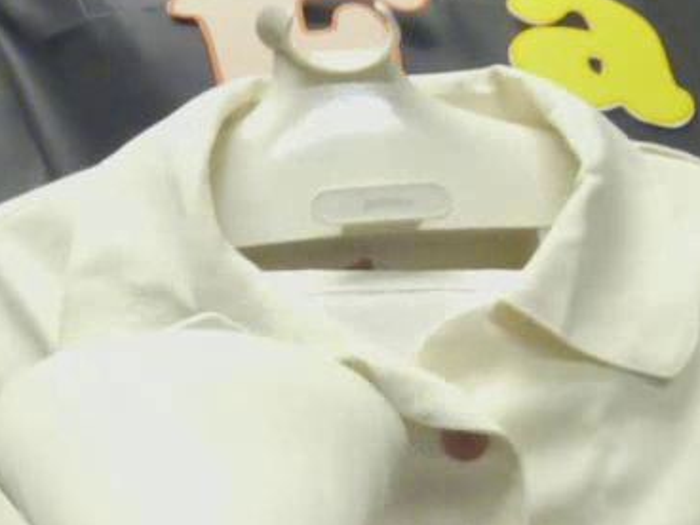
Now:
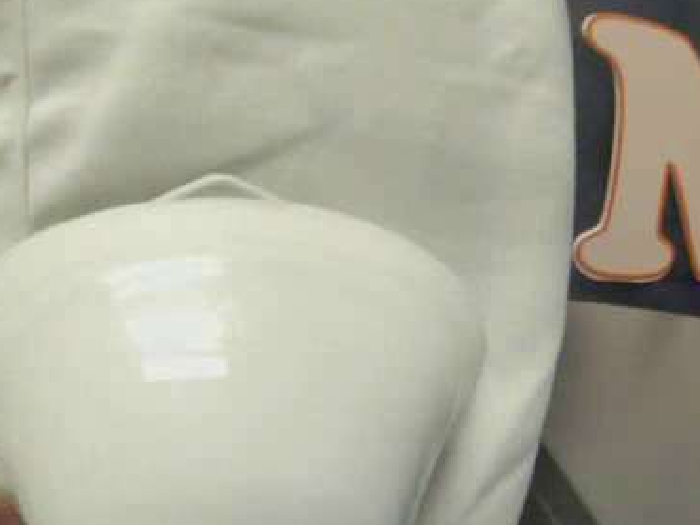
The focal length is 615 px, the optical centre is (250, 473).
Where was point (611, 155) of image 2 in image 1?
out of view
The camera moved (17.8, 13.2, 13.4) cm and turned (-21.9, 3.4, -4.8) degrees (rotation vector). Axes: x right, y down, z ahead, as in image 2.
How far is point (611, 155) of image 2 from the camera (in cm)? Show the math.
Match in image 1: out of view, so can't triangulate
Estimated depth ≈ 38.9 cm
